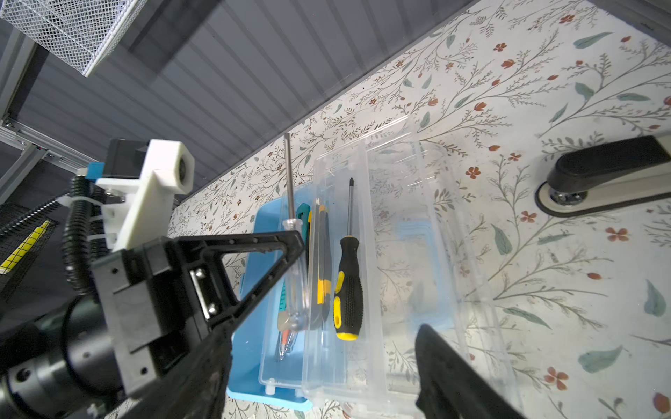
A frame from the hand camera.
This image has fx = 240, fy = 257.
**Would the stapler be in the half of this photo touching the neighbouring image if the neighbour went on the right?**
Yes.

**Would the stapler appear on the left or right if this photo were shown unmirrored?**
Right.

